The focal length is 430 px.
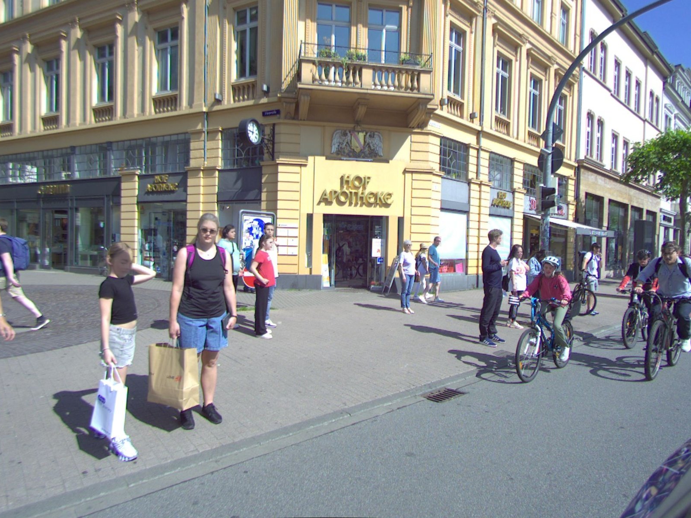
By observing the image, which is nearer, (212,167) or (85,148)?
(212,167)

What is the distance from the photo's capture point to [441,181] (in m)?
14.3

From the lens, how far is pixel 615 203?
26.7 metres

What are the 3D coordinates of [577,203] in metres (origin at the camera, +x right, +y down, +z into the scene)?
(11.76, -2.72, 22.21)

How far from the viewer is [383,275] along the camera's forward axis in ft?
46.6

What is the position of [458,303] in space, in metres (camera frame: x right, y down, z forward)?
(2.98, 1.14, 11.44)

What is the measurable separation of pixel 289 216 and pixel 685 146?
697 inches

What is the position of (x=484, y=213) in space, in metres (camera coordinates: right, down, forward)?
(5.17, -1.62, 16.14)

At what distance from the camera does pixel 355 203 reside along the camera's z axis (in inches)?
525

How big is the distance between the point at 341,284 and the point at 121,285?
12.1 meters

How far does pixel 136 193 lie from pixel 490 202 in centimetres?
1325

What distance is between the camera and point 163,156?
1635 cm

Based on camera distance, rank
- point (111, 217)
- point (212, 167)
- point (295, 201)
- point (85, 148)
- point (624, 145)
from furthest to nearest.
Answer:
point (624, 145) → point (85, 148) → point (111, 217) → point (212, 167) → point (295, 201)

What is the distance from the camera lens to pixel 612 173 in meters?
25.2

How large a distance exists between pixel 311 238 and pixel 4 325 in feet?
35.3

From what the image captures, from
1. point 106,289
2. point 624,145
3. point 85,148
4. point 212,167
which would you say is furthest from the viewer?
point 624,145

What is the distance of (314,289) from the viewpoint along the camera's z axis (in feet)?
43.3

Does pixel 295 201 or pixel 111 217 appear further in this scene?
pixel 111 217

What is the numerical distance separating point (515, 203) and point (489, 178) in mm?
1514

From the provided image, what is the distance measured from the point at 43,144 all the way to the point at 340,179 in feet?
45.6

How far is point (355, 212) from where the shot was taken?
527 inches

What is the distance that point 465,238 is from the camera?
15.6 m

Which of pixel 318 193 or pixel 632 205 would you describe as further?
pixel 632 205
